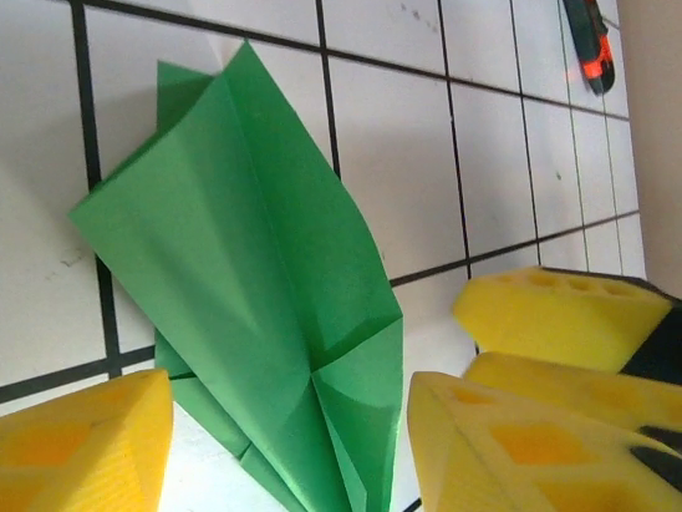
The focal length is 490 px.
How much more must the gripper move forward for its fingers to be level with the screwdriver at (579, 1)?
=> approximately 15 in
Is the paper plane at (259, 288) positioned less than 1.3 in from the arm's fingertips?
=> no
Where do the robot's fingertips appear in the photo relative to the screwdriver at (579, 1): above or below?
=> below
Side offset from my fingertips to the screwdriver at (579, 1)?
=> 10 in right
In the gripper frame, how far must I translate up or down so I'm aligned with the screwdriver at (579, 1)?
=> 2 in up
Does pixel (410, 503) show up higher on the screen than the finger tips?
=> no
